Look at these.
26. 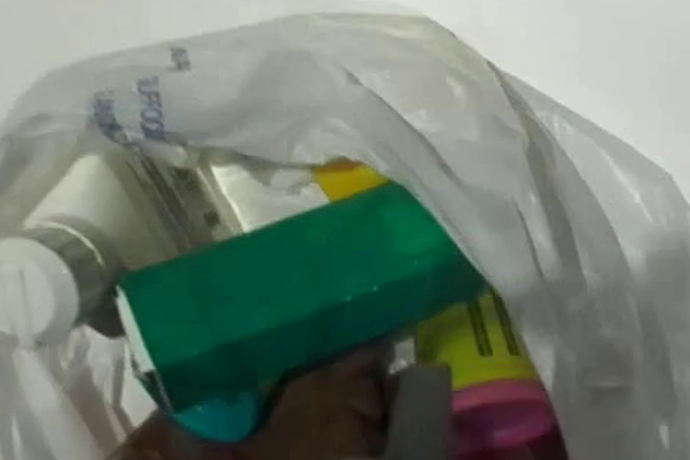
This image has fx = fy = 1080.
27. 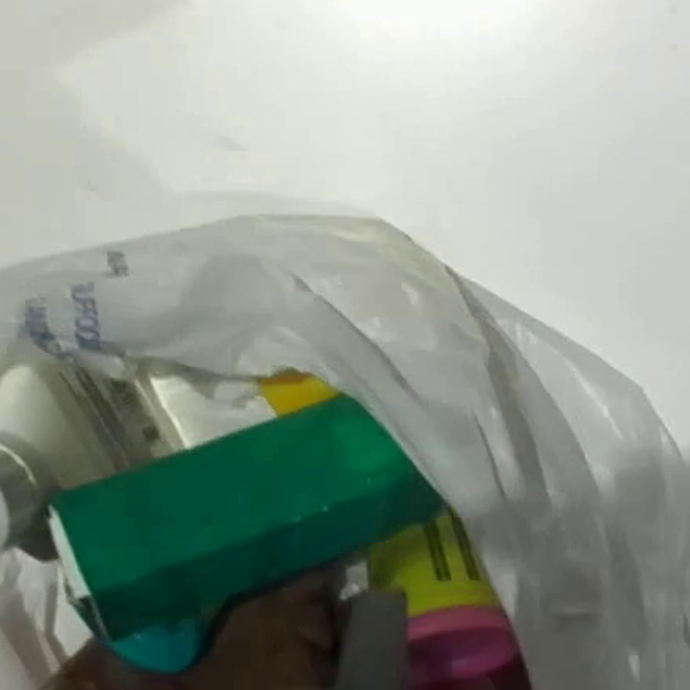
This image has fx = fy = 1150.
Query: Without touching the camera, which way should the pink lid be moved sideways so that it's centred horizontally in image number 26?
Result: left
